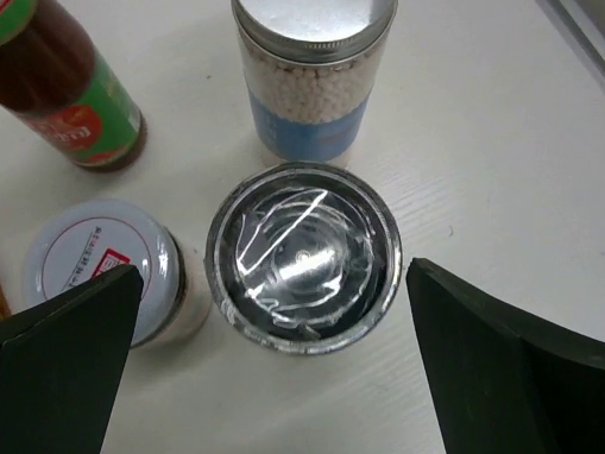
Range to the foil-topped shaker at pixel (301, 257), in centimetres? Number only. 14.9
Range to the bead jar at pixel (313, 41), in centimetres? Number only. 14.8
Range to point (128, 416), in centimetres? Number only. 25.8
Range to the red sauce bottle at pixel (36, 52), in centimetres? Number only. 18.4
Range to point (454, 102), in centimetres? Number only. 30.6
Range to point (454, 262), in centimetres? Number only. 28.2
